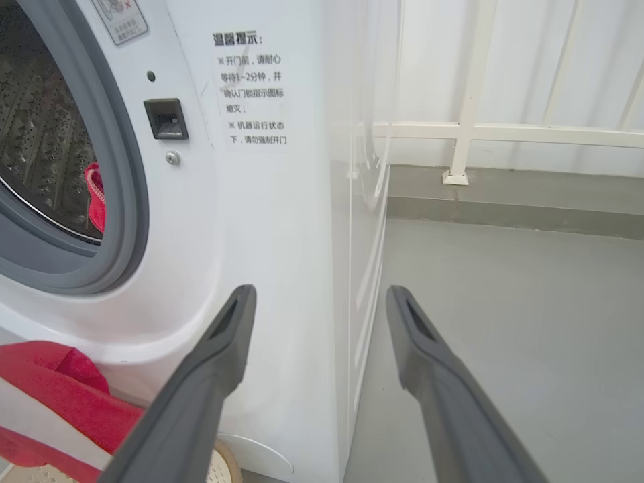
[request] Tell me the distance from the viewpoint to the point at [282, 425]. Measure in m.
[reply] 0.323 m
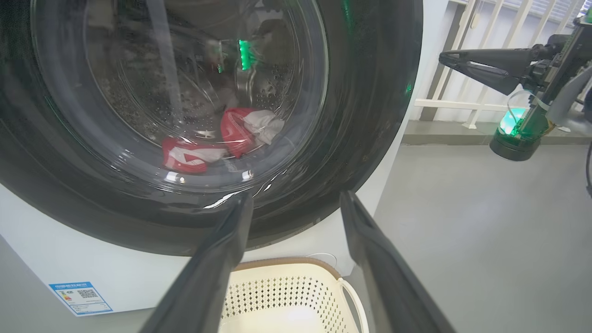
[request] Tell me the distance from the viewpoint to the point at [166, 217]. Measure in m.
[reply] 0.319 m
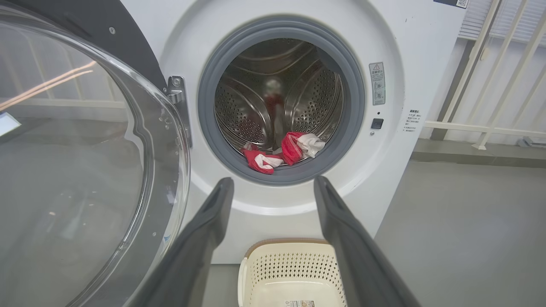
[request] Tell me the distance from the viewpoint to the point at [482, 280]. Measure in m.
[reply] 0.657 m
